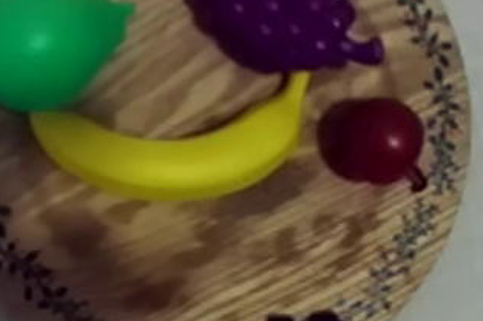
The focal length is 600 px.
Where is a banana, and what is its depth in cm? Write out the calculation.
Pixel: (187, 170)
Edge pixels: (59, 165), (299, 128)
Size in pixels = sqrt((299 - 59)^2 + (165 - 128)^2) = 243 px
Actual size: about 13.1 cm
Depth = focal length * actual size / size in pixels = 600 * 13.1 / 243 = 32.3 cm
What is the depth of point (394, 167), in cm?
33.1
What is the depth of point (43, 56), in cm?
25.4
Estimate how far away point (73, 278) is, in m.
0.319
